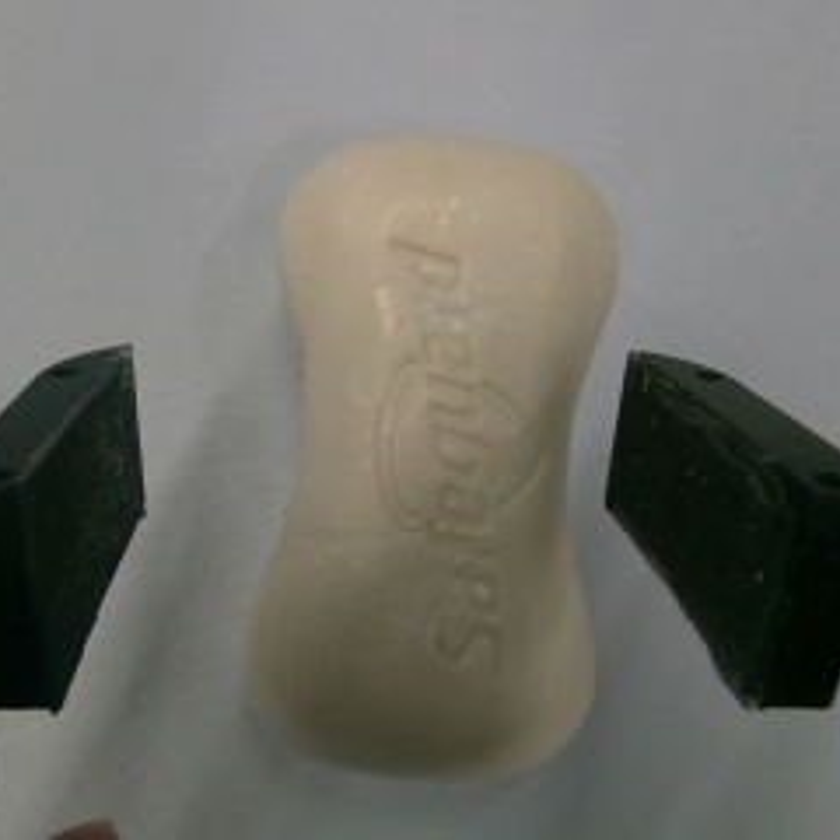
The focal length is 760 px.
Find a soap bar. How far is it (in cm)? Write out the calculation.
Location: (418, 631)
Endpoints: (415, 773), (448, 141)
Span in pixels = √((448 − 415)² + (773 − 141)²) = 633 px
Actual span ≈ 8.9 cm
Depth = focal length × actual span ÷ span in pixels = 760 × 8.9 ÷ 633 = 10.7 cm
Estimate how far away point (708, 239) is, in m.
0.134
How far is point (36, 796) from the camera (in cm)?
12.8
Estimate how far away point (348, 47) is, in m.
0.136
